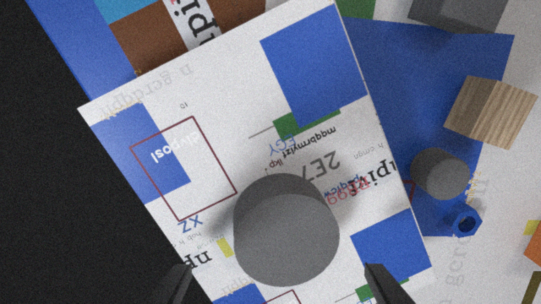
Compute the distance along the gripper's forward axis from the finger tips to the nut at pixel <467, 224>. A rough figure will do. approximately 8 centimetres
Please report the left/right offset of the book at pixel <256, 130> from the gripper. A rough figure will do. left by 1 centimetre
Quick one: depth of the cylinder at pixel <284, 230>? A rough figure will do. approximately 16 centimetres
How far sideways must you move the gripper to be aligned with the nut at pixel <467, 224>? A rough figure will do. right by 13 centimetres
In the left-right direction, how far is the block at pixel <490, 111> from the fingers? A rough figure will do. right by 12 centimetres
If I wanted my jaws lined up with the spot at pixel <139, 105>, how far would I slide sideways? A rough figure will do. left by 6 centimetres
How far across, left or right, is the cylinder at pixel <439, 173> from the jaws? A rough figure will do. right by 9 centimetres
